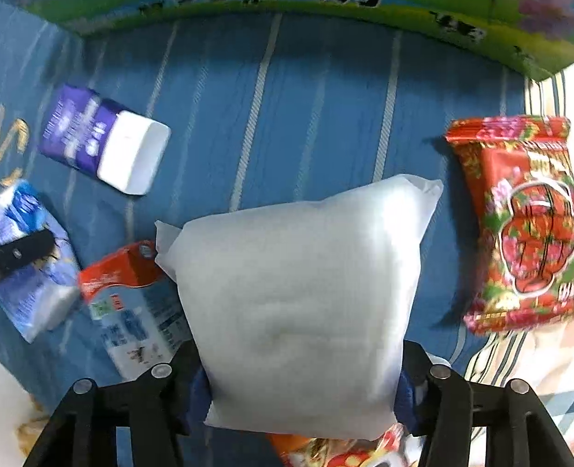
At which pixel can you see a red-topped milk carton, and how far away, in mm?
(131, 302), 129 mm

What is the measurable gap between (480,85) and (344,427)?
168 mm

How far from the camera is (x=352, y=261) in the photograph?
0.077 m

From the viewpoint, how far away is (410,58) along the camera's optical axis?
0.112m

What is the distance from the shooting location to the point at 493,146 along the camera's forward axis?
10.1 cm

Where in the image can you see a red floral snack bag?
(520, 223)

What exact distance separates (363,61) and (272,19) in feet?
0.175

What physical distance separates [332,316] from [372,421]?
0.047 meters

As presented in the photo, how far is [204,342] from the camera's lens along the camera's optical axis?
0.086 metres

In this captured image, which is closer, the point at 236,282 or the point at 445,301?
the point at 236,282

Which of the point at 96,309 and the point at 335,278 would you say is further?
the point at 96,309

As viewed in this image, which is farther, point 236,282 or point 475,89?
point 475,89

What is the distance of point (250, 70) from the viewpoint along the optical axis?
123mm

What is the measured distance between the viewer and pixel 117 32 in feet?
0.435

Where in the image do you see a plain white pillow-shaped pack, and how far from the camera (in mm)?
[302, 288], 79 mm

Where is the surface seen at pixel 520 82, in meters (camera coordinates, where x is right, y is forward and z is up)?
(0.130, 0.104, 0.087)

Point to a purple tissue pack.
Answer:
(103, 139)

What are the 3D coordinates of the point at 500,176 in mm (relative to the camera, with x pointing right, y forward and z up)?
(95, 102, 27)

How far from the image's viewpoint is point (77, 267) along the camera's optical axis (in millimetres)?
145

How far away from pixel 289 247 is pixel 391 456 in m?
0.138

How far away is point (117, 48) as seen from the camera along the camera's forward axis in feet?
0.436
